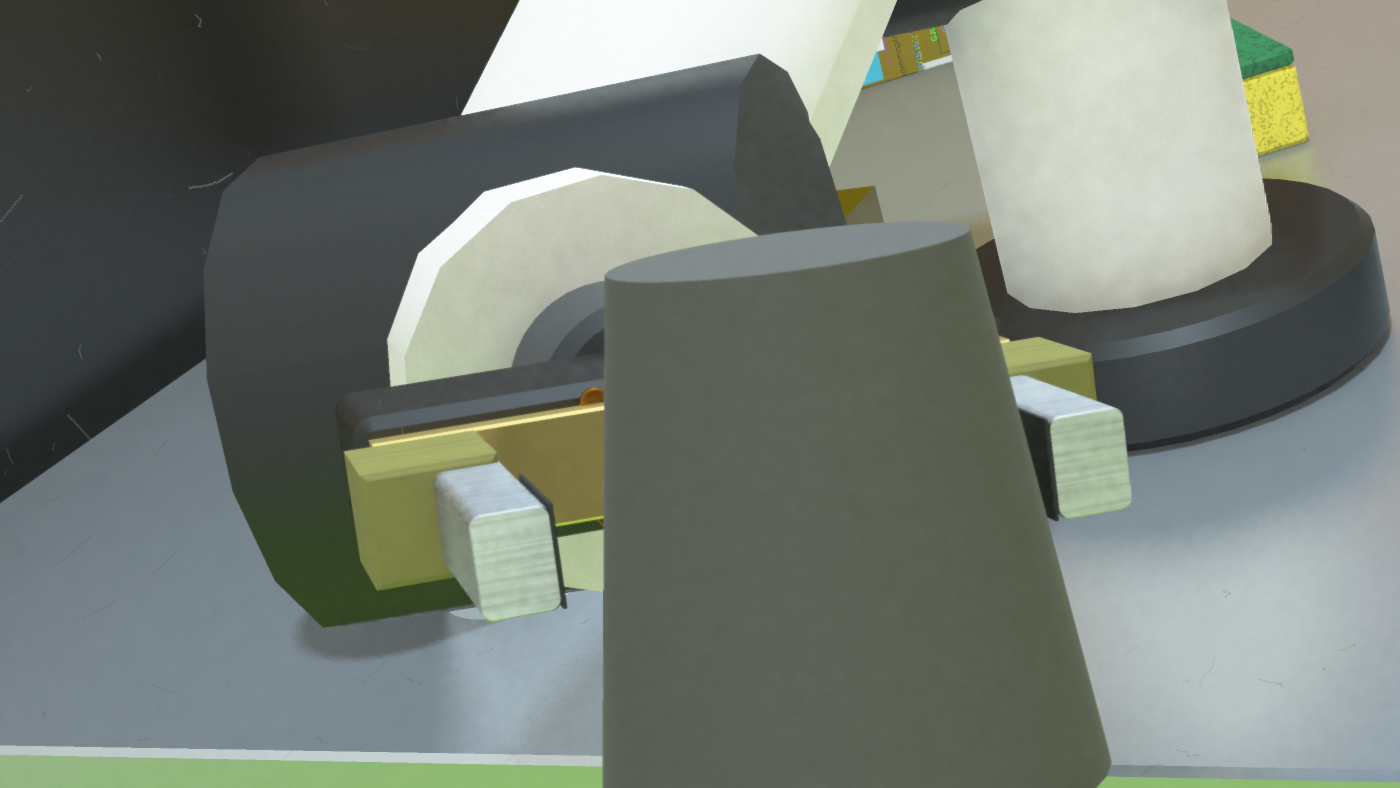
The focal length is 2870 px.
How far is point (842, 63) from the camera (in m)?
0.666
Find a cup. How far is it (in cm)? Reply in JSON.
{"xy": [828, 527], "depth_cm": 38.0}
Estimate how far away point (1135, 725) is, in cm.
69.0
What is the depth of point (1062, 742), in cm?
39.4
